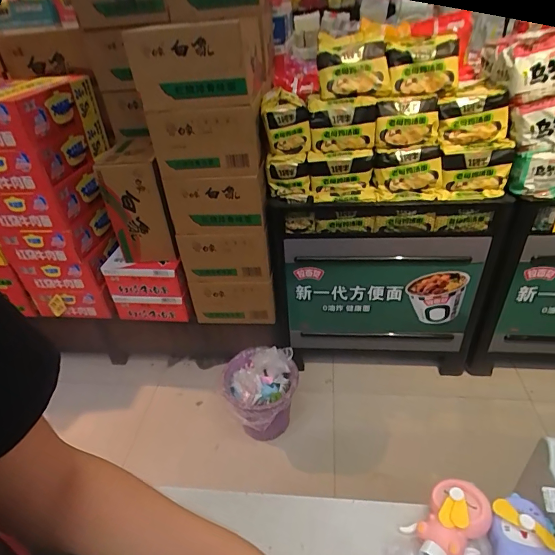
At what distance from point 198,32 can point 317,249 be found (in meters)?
0.76

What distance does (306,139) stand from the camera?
1341mm

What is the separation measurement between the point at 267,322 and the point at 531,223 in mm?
1019

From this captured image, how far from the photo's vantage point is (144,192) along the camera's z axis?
140.7 centimetres

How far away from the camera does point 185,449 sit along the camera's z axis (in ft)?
5.26

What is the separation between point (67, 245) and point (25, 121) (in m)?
0.44

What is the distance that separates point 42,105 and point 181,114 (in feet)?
1.70

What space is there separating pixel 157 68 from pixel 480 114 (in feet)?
3.27

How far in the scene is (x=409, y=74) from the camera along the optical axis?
1236 millimetres

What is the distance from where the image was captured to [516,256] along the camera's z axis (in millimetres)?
1364

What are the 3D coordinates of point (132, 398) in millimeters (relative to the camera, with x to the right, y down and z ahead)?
(-650, 543, 1770)

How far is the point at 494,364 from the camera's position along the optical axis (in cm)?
163.2

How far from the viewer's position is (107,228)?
1.69 metres

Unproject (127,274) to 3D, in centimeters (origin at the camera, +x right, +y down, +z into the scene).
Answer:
(-59.8, -1.2, 157.8)

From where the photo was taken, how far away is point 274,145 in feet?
4.34

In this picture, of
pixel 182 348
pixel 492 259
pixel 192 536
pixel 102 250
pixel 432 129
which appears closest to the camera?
pixel 192 536

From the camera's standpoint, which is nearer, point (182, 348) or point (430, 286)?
point (430, 286)

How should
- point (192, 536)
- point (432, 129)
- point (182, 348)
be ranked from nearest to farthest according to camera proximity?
1. point (192, 536)
2. point (432, 129)
3. point (182, 348)

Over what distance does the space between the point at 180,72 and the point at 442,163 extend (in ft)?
2.92

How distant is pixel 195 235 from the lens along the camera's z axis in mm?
1436

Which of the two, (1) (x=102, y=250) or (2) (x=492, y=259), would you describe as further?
(1) (x=102, y=250)

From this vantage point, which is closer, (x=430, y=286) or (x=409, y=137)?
(x=409, y=137)

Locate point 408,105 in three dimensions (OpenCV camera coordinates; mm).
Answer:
(413, -543, 1248)
